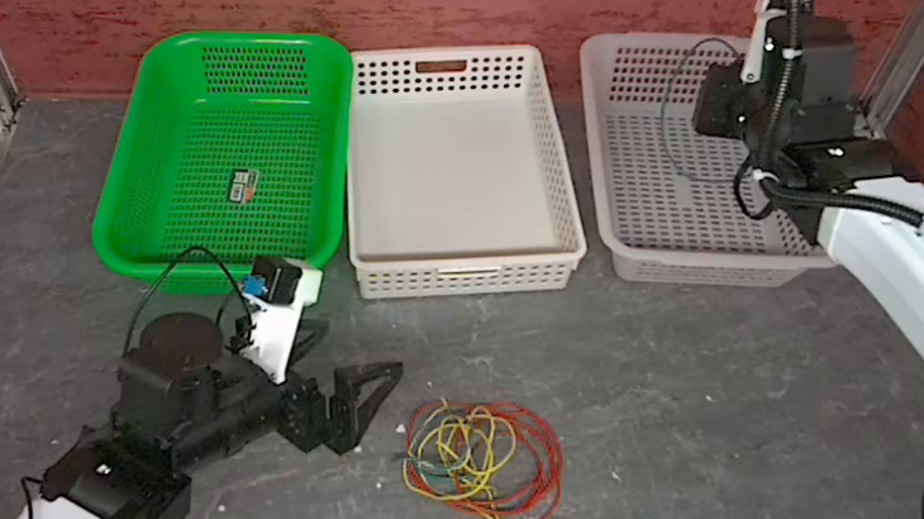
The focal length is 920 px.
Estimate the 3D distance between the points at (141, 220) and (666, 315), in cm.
61.8
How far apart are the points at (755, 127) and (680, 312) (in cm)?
36.0
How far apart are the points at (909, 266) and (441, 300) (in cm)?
55.0
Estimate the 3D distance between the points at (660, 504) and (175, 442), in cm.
51.1
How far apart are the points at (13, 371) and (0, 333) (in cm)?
5.9
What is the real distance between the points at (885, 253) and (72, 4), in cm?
97.0
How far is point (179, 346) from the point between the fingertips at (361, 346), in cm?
20.8
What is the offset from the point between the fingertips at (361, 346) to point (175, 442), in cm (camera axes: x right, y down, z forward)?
-11.9, 3.5, -17.4
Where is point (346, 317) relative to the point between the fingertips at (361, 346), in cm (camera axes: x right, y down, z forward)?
-2.7, 0.7, 23.2
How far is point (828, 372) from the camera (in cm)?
99.6
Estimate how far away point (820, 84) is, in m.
0.677
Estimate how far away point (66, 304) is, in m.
1.038
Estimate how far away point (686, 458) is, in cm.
93.1
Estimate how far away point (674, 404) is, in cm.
96.5
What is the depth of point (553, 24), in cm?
118.4
